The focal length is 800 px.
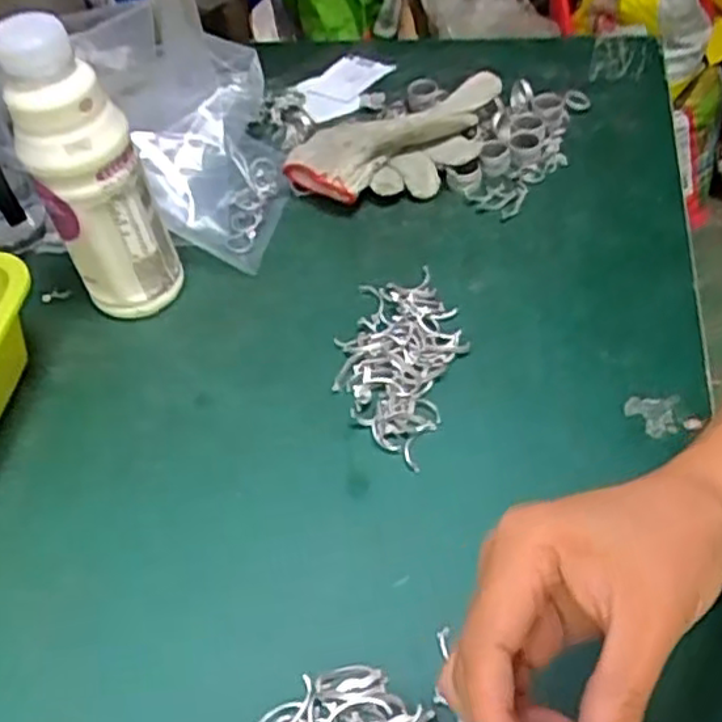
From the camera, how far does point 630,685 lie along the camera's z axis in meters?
0.224

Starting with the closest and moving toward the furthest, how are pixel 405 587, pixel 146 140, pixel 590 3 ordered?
pixel 405 587 → pixel 146 140 → pixel 590 3

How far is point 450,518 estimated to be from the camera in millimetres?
443

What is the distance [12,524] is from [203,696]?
17.0 cm

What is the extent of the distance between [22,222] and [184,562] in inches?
13.22

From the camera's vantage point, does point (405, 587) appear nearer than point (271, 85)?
Yes

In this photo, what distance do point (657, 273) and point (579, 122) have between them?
0.198 m

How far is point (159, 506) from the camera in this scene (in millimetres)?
489

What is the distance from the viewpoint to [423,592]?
0.412 metres

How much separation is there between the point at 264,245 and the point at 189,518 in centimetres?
24.5

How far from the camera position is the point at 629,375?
49.7 cm

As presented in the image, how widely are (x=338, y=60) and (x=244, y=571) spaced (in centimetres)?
55.7

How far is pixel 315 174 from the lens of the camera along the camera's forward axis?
2.077ft

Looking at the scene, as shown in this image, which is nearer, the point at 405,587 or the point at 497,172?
the point at 405,587

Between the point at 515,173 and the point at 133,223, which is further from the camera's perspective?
the point at 515,173

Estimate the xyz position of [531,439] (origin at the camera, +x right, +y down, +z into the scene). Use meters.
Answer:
(0.104, 0.048, 0.478)

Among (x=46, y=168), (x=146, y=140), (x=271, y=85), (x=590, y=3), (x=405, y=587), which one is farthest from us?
(x=590, y=3)

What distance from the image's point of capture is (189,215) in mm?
636

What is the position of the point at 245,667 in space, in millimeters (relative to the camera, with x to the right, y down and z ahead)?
(-58, 155, 397)

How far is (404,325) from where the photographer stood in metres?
0.541

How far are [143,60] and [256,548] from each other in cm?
50.2

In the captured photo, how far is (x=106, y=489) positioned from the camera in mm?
501

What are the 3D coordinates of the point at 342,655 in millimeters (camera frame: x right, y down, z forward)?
(-9, 148, 394)
